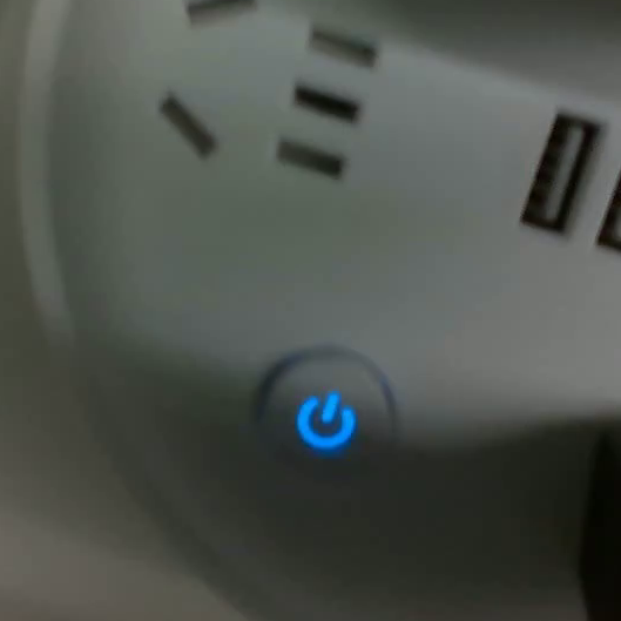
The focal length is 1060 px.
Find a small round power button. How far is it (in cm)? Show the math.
Position in the image: (322, 393)
Edges: (257, 404), (392, 404)
Apparent span = 392 - 257 = 135 px
True span: about 1.5 cm
Distance from the camera = focal length * true span / apparent span = 1060 * 1.5 / 135 = 11.8 cm
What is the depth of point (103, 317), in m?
0.125
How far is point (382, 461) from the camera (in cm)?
12.3
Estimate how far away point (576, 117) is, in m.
0.116
